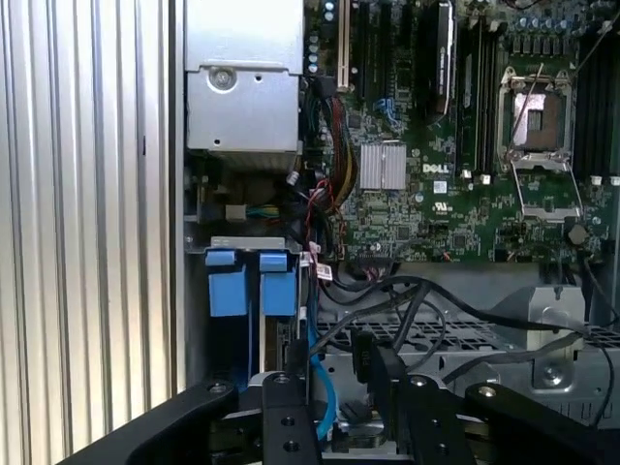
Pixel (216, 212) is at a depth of 24.5 cm.
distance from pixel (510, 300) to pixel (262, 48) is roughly 28.7 cm
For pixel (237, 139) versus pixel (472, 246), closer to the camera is pixel (237, 139).
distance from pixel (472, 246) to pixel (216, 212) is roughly 26.6 cm
